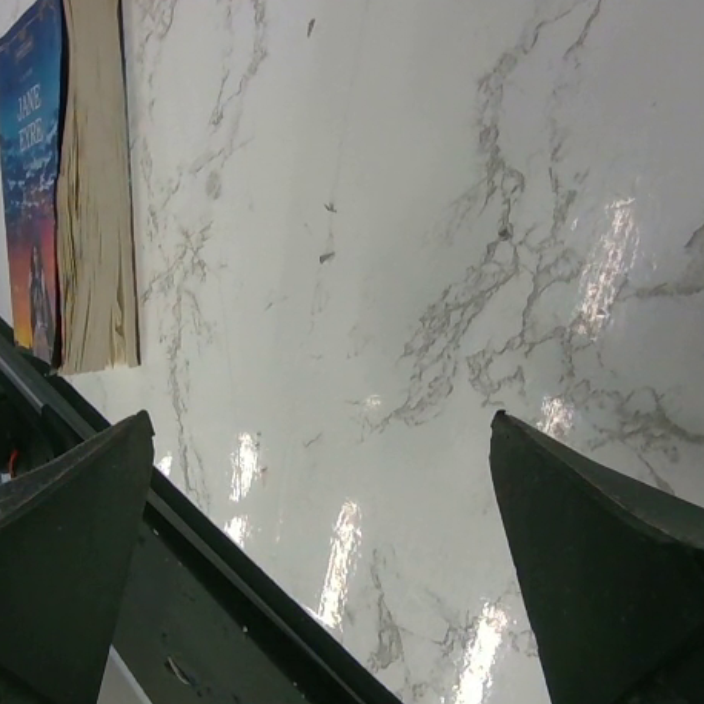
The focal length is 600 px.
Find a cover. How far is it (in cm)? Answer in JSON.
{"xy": [28, 53], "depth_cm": 35.3}
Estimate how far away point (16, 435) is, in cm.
49.2
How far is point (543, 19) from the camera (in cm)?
16.6
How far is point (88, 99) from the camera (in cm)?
32.1
